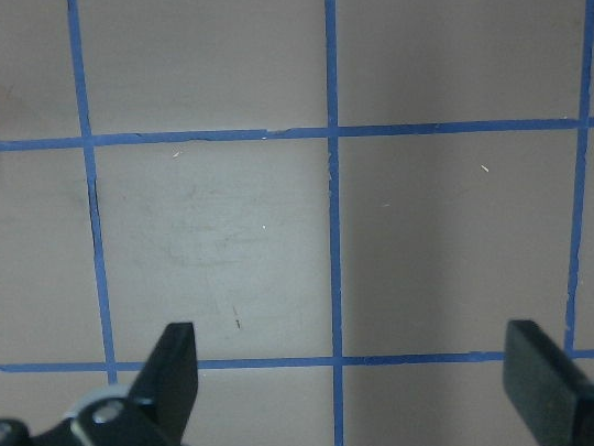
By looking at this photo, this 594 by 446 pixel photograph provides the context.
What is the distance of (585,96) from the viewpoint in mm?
474

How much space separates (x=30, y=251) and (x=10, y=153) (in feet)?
0.328

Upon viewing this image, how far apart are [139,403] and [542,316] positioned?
0.505 meters

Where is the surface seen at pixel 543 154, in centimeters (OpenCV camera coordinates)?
(23.8, -6.6, 48.7)

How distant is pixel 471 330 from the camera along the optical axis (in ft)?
1.737

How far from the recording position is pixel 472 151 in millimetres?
490

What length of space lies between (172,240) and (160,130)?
0.110 metres

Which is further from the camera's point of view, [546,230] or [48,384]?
[48,384]

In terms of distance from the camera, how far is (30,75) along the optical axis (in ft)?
1.624

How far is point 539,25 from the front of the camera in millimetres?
463

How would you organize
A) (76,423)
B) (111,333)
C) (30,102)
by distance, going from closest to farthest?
1. (76,423)
2. (30,102)
3. (111,333)

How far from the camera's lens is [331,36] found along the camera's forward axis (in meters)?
0.474

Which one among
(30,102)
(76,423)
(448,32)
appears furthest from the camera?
(30,102)

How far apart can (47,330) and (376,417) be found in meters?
0.359

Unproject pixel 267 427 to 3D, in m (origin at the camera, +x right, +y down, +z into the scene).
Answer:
(-0.031, 0.220, 0.564)

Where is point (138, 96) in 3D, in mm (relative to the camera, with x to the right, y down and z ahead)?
(-152, -121, 494)

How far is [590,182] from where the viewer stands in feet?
1.612

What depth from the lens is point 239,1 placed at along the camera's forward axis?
18.56 inches

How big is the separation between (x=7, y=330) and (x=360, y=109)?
432 millimetres

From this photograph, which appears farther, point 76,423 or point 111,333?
point 111,333

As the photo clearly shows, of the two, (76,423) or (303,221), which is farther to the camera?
(303,221)

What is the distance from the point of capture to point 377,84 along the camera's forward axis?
0.481m

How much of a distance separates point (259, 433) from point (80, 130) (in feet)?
1.196
